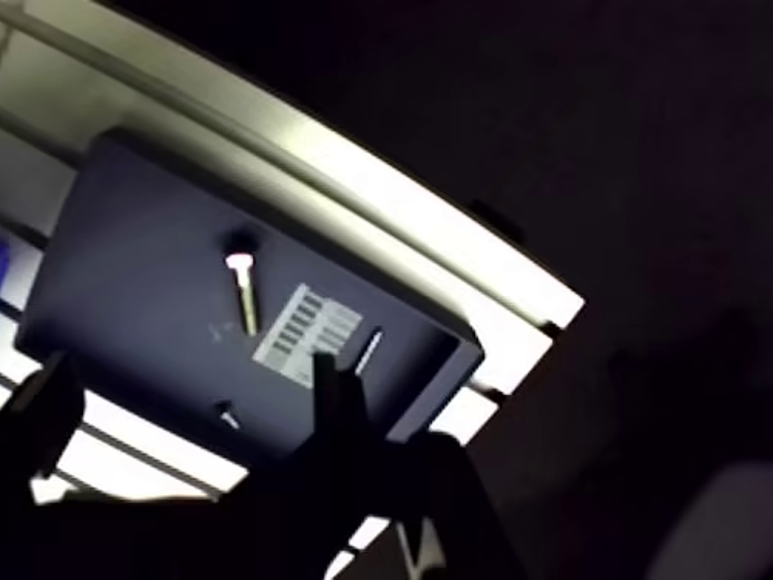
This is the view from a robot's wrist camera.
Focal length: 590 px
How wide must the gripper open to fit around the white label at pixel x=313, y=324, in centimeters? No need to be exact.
Around 4 cm across.
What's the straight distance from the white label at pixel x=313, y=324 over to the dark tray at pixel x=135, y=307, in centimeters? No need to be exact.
approx 9 cm
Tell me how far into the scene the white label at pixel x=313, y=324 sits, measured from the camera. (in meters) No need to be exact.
Depth: 0.30 m.
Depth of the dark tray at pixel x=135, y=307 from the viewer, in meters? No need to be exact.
I'd estimate 0.30 m.
